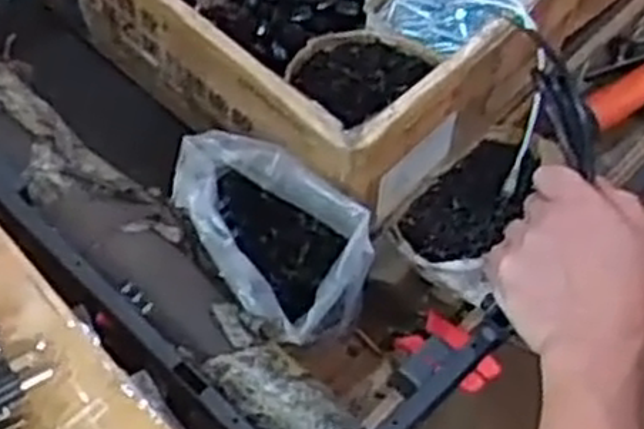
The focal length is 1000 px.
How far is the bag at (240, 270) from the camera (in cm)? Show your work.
Edges: (174, 170), (359, 301)
Actual span ≈ 19.1 cm
Apparent span = √((359 − 174)² + (301 − 170)²) = 227 px
Depth = focal length × actual span / apparent span = 1000 × 19.1 / 227 = 84.1 cm
